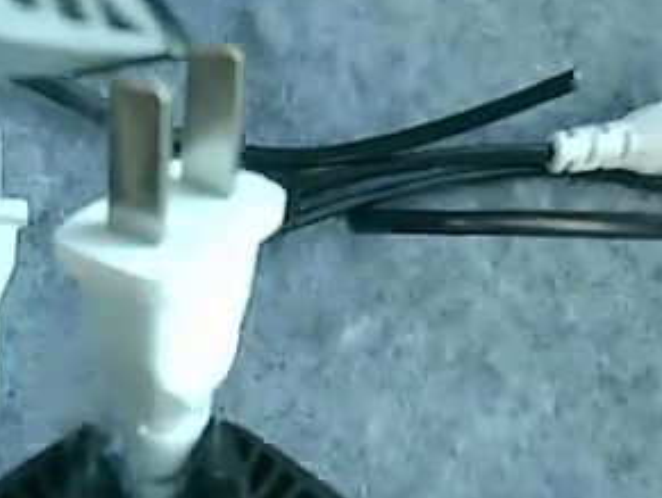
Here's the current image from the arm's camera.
Compute the depth of the surface at column 71, row 355 in camera coordinates. Tell me briefly. -> About 19.1 cm.
Could you estimate how far the surface at column 481, row 435 is from the camera? Tell me briefly. -> About 20.6 cm from the camera.
how far away is the surface at column 437, row 32 from the camera in this shot
Tell me briefly. -> 22.6 cm from the camera.
